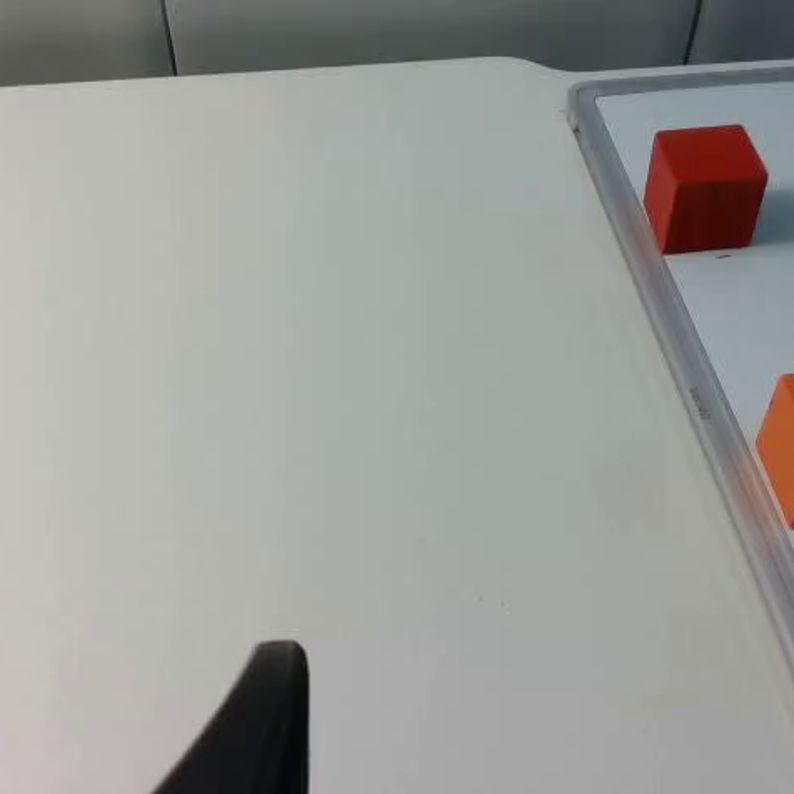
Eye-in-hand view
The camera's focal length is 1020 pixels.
The span of the red cube from edge to edge is 6.9 cm.
The distance from the camera to the red cube is 55.3 cm.
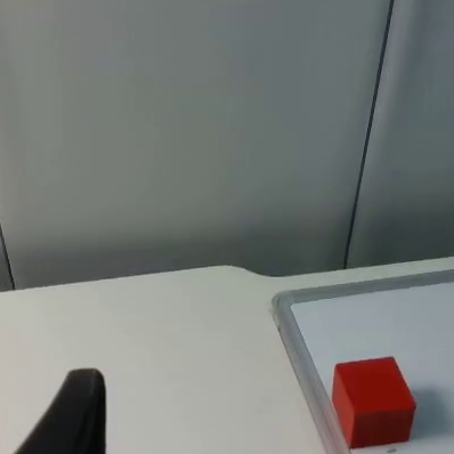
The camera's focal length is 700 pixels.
The distance from the camera to the red cube is 55.9 cm.
